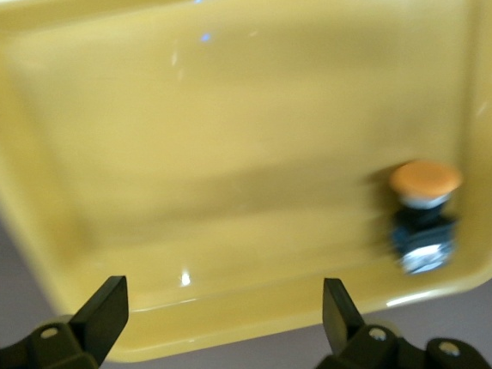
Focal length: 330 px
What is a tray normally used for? Holding or carrying things.
The yellow tray at (190,128): how far in front of the fingers, along the direction the hand points? 6.2 cm.
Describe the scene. A shiny yellow tray sits on a greyish surface, seen from above. Near its right side is a small, blurry object with a round orange top and a dark body with a shiny silvery end. Two black gripper fingers reach in from the bottom edge.
How far off is the orange-yellow button at (425,209) from the hand's fingertips? Looks like 14.9 cm.
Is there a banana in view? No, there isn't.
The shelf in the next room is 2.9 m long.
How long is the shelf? 2.9 m
Left or right of the gripper: the yellow tray at (190,128)? That's left.
